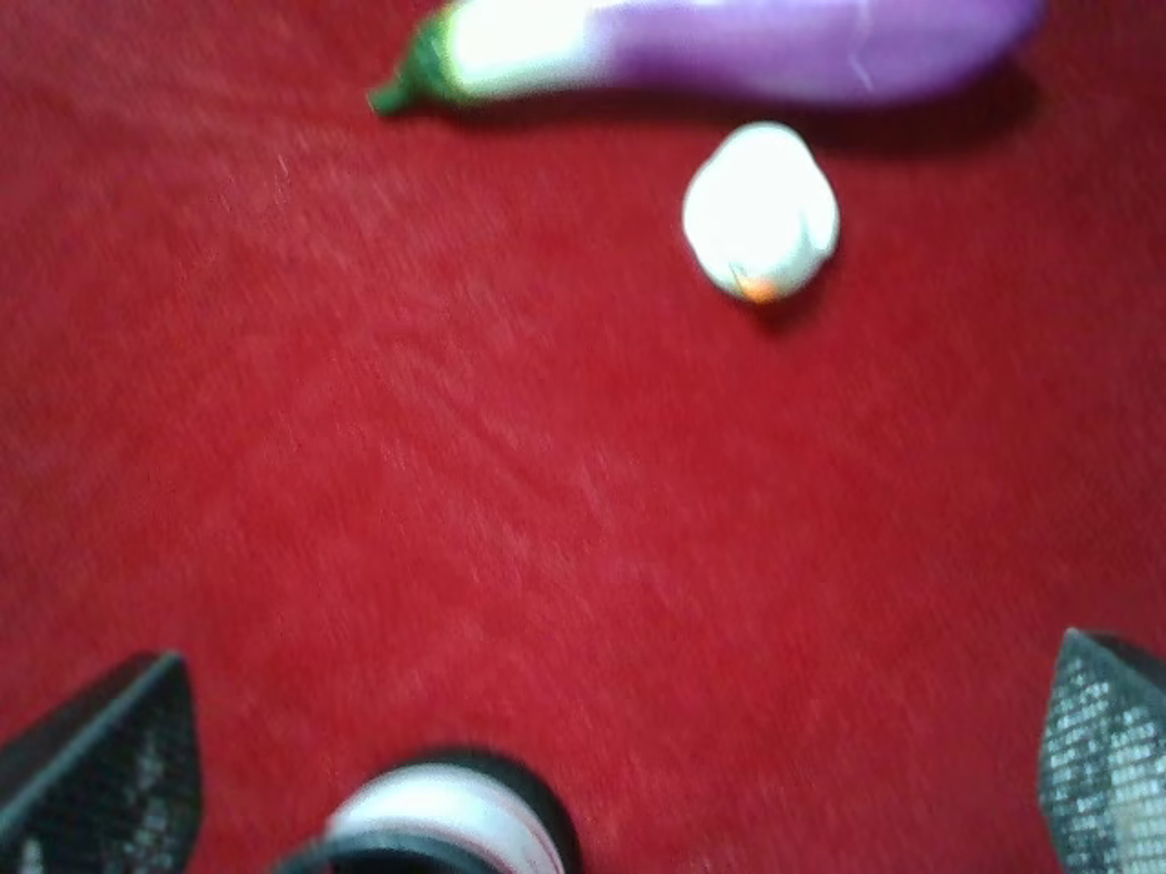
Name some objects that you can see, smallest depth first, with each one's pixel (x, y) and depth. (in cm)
- black and white cup: [461, 809]; 30.3 cm
- purple eggplant: [820, 53]; 31.8 cm
- small white toy: [760, 219]; 32.5 cm

